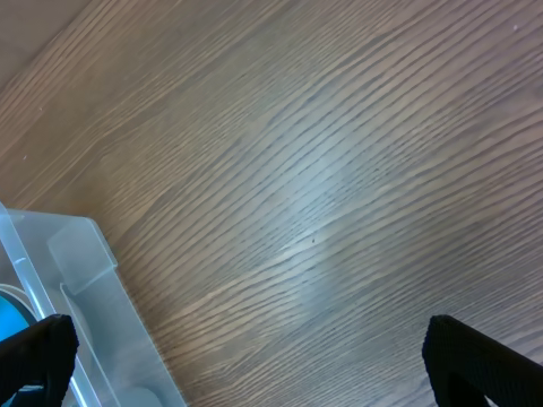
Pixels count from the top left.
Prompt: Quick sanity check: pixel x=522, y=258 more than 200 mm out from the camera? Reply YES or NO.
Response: YES

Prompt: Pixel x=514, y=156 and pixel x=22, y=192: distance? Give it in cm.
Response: 54.3

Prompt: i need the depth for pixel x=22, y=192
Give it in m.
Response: 0.448

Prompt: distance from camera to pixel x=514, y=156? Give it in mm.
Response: 329

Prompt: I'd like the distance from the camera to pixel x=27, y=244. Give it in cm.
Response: 29.8

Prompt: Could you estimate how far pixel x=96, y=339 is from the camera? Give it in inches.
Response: 16.1

